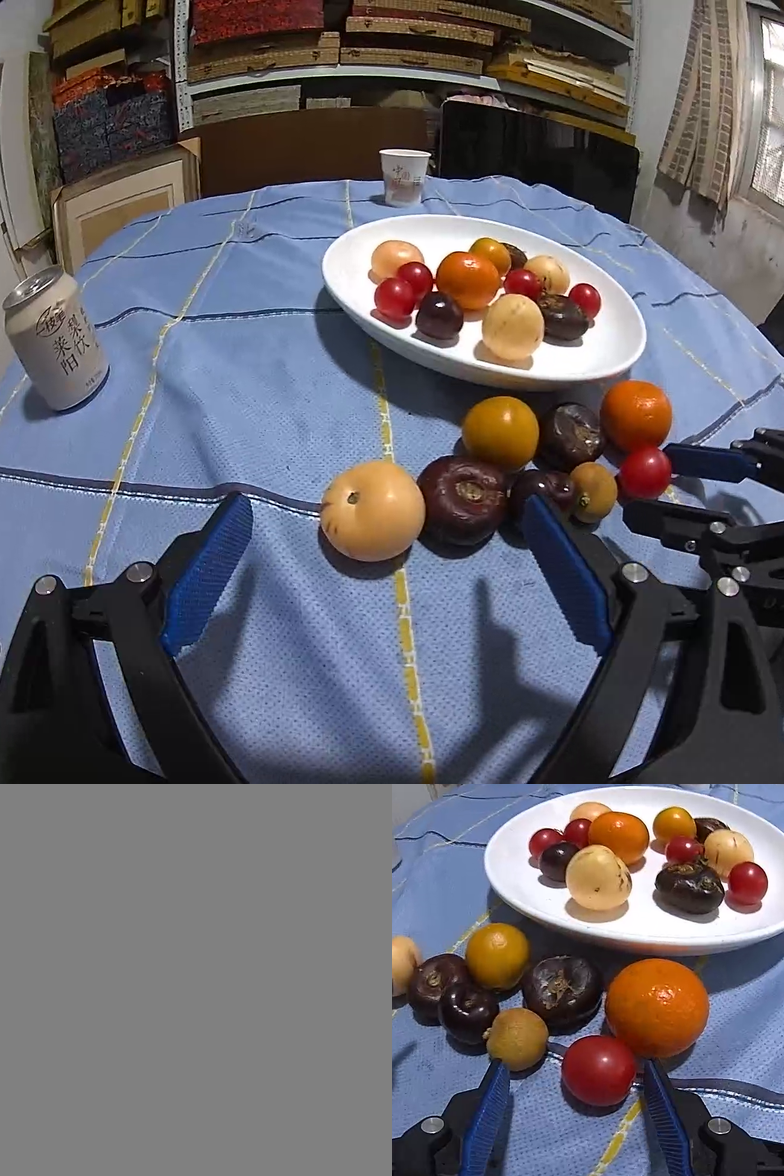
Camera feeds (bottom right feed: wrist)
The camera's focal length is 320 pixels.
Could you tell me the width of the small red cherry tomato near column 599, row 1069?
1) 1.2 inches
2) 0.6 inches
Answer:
1) 1.2 inches
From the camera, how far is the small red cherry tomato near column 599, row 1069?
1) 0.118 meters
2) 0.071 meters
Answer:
1) 0.118 meters
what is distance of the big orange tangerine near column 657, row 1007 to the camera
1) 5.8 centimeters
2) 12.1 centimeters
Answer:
2) 12.1 centimeters
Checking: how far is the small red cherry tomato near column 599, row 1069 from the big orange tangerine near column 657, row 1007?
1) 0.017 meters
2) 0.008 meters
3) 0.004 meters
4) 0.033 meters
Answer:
4) 0.033 meters
